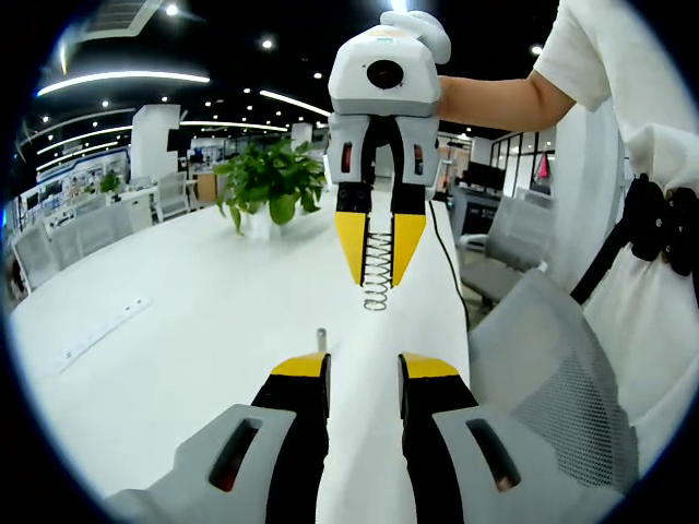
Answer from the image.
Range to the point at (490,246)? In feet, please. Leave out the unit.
4.8
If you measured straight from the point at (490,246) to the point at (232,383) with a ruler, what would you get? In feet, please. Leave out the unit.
5.5
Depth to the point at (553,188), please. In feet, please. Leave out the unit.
5.4
